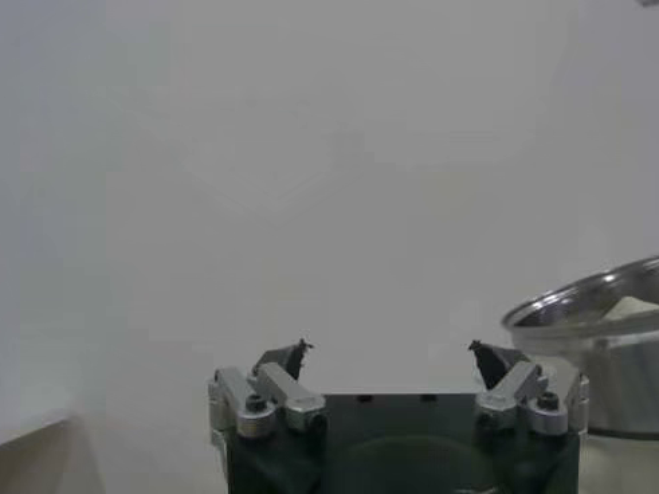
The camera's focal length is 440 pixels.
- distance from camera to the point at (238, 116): 62.7 cm.
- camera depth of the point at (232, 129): 62.9 cm.
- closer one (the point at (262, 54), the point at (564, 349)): The point at (564, 349).
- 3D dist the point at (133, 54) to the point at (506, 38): 52.1 cm.
